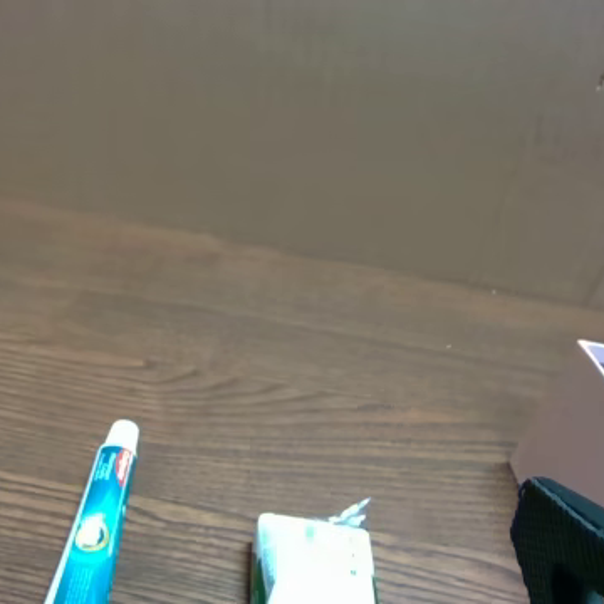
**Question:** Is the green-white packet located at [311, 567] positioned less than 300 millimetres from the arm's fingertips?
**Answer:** yes

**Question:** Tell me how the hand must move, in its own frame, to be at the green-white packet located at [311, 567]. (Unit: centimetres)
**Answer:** 2.8 centimetres right, 14.3 centimetres down, 9.8 centimetres forward

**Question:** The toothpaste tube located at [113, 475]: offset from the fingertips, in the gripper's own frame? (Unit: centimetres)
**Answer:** 7.1 centimetres left, 13.1 centimetres down, 14.2 centimetres forward

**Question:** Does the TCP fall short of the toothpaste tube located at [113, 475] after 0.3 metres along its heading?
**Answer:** no

